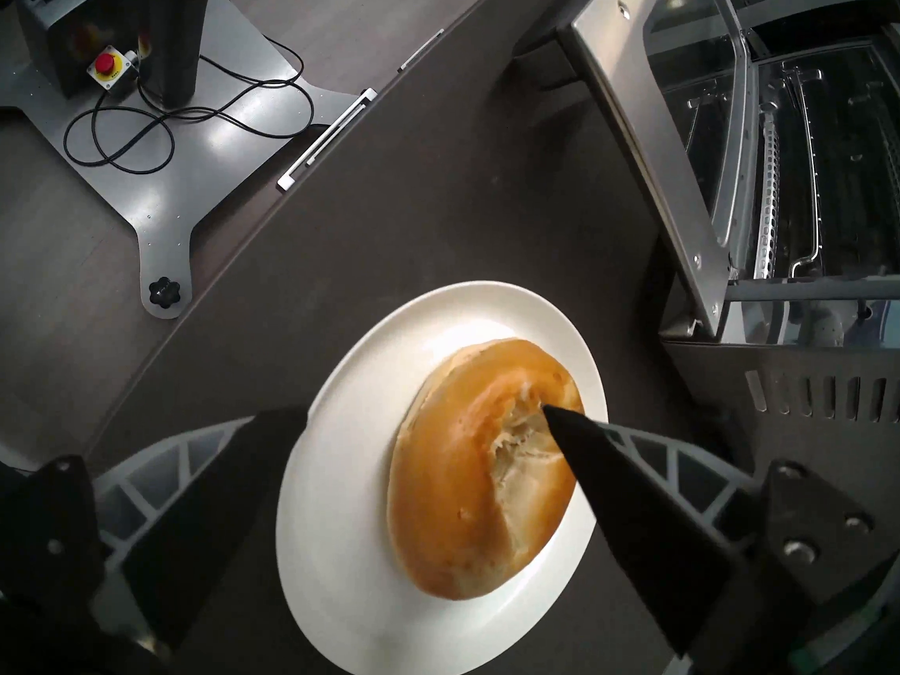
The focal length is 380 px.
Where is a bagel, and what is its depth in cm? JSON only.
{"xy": [464, 477], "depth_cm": 12.8}
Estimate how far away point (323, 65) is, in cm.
100.5
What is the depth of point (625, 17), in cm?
14.6
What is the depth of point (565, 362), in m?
0.200
